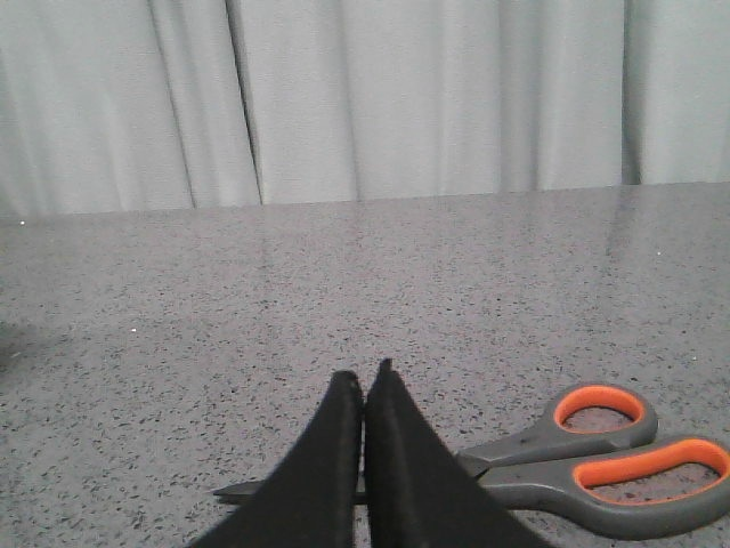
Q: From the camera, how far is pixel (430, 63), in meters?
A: 0.570 m
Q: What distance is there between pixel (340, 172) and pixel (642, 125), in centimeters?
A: 33.3 cm
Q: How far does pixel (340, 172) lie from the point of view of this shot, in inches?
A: 23.8 in
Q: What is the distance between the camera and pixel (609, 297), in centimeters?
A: 37.3 cm
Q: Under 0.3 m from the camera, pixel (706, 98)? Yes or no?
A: no
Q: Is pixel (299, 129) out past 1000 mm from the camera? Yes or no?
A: no
